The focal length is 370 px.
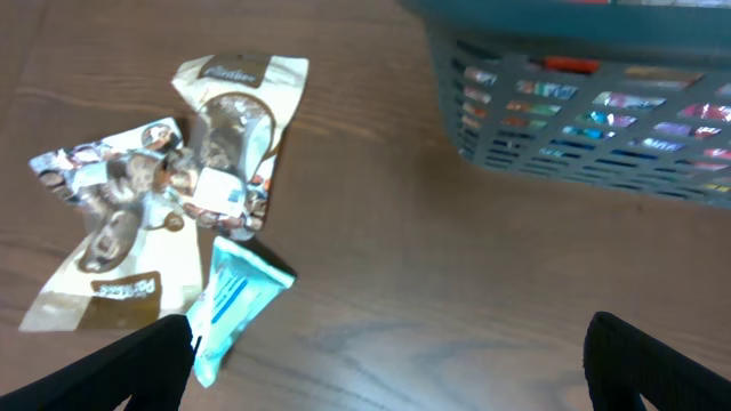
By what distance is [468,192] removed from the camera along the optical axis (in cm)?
38.0

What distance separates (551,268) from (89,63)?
0.614m

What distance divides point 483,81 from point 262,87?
291 mm

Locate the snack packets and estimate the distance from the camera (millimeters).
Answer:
[160, 217], 416 millimeters

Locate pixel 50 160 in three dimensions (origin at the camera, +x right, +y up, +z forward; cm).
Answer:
(-34.4, 4.9, 39.8)

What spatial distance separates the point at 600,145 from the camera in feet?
0.749

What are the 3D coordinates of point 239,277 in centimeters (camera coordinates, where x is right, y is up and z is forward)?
(-12.3, -6.9, 35.4)

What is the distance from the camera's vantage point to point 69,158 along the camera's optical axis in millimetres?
403

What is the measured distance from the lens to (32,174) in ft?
1.521

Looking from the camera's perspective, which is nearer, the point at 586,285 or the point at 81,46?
the point at 586,285

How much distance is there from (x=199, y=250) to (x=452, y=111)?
0.313m

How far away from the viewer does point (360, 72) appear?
42.5cm

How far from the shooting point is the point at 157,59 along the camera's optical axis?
0.472 metres

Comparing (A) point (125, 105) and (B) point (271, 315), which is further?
(A) point (125, 105)

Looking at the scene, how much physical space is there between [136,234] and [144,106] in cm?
16.7

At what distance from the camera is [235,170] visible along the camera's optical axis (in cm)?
39.5

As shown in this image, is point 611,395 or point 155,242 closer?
point 611,395

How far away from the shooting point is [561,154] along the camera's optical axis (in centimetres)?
26.3
